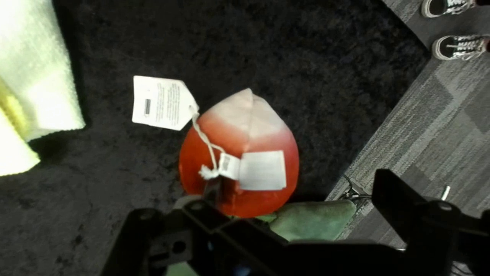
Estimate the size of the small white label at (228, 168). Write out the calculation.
Physical size ≈ 1.1 cm
Edges: (227, 177), (231, 155)
Size in pixels = √((231 − 227)² + (177 − 155)²) = 22 px
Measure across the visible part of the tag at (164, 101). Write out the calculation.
Physical size ≈ 3.3 cm
Edges: (162, 127), (167, 79)
Size in pixels = √((167 − 162)² + (127 − 79)²) = 48 px
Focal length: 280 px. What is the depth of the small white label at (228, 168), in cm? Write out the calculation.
Distance from the camera = focal length × physical size / size in pixels = 280 × 1.1 / 22 = 14.0 cm
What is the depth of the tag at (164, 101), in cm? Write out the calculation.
Distance from the camera = focal length × physical size / size in pixels = 280 × 3.3 / 48 = 19.2 cm
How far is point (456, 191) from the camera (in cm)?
144.5
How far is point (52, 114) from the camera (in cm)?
17.1
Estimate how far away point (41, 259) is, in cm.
21.9
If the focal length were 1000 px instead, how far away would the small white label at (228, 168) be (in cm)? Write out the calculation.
Distance from the camera = focal length × physical size / size in pixels = 1000 × 1.1 / 22 = 50.0 cm
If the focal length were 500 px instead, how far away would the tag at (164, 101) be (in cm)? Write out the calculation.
Distance from the camera = focal length × physical size / size in pixels = 500 × 3.3 / 48 = 34.4 cm
